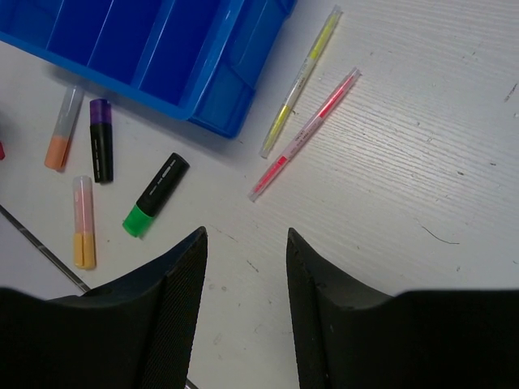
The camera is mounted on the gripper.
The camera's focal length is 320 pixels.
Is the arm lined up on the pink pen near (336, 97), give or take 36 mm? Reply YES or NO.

NO

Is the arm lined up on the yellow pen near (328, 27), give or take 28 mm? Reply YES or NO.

NO

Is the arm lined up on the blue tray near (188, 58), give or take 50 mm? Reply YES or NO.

NO

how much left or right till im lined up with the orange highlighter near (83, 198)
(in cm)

left: 21.8 cm

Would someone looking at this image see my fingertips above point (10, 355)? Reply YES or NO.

YES

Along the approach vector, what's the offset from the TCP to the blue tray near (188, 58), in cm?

about 24.9 cm

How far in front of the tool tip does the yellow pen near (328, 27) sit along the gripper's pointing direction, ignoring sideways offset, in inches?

about 8.9 in

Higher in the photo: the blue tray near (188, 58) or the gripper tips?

the blue tray near (188, 58)

